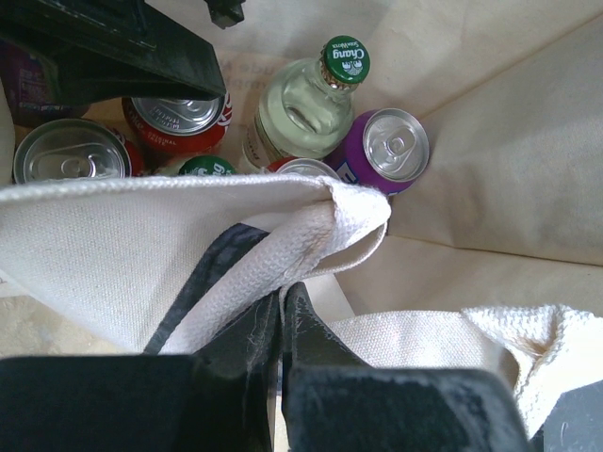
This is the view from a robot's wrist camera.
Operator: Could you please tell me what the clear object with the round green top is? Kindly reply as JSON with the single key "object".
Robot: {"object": "glass bottle"}
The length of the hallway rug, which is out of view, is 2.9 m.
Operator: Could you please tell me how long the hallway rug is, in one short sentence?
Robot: The hallway rug is 2.9 m long.
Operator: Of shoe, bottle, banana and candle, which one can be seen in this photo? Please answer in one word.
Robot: Bottle
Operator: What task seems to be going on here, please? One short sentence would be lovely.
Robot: A gripper seems to be handling the fabric of a cloth bag that holds drinks.
Operator: whether the spot at pixel column 420, row 220 is farther from the viewer than the spot at pixel column 369, row 179
Robot: Yes.
Operator: I'm checking: the spot at pixel column 280, row 309 further than 18 centimeters from the camera?
Robot: No.
Operator: Please report the distance between the lens and the purple can at pixel column 391, row 151.
Robot: 26.8 centimeters.
